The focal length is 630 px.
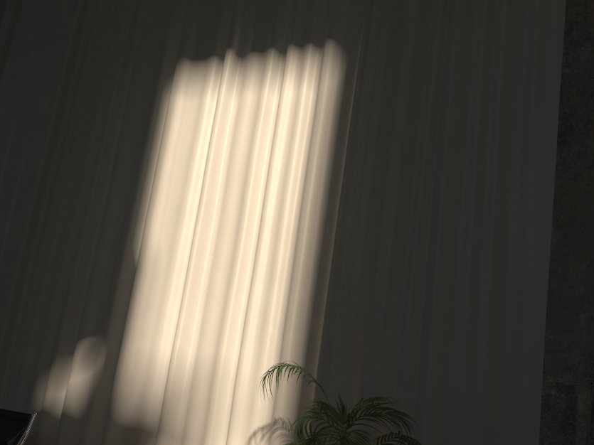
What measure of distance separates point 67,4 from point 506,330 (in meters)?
6.18

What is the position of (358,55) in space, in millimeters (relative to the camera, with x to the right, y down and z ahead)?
(533, -1450, 5713)

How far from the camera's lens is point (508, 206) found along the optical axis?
4.68 metres

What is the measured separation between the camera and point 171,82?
259 inches

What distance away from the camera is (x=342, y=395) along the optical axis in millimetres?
4708

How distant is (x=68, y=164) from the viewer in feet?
21.9

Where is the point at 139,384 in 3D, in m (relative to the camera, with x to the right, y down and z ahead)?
(-1.41, 1.45, 5.45)

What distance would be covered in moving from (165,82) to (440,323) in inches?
148

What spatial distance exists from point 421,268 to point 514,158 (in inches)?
41.9

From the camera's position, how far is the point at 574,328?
438cm

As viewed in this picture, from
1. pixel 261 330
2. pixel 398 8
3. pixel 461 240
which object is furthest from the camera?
pixel 398 8

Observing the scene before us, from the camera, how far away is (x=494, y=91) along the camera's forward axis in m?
5.07

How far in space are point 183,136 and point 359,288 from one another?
2453mm

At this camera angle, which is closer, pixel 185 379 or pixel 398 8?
pixel 185 379

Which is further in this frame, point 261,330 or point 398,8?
point 398,8

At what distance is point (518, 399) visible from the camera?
4219 mm

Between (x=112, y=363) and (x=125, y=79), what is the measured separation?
3.04m

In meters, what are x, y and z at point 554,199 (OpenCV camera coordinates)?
(1.91, -0.16, 4.75)

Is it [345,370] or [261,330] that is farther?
[261,330]

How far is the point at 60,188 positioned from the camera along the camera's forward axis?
6.61 m

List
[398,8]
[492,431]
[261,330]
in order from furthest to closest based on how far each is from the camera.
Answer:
[398,8], [261,330], [492,431]

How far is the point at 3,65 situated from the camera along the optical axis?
7711 millimetres

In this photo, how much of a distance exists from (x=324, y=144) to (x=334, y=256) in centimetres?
107
